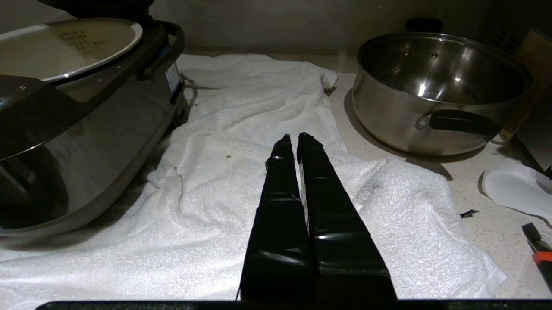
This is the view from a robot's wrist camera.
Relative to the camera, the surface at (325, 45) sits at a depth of 64.5 cm.
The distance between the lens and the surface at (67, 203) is 29.0 cm.
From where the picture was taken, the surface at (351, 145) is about 46.3 cm away.
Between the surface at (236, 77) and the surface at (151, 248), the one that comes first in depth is the surface at (151, 248).
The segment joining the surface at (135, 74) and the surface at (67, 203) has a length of 16.6 cm.
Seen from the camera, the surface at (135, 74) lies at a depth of 34.4 cm.
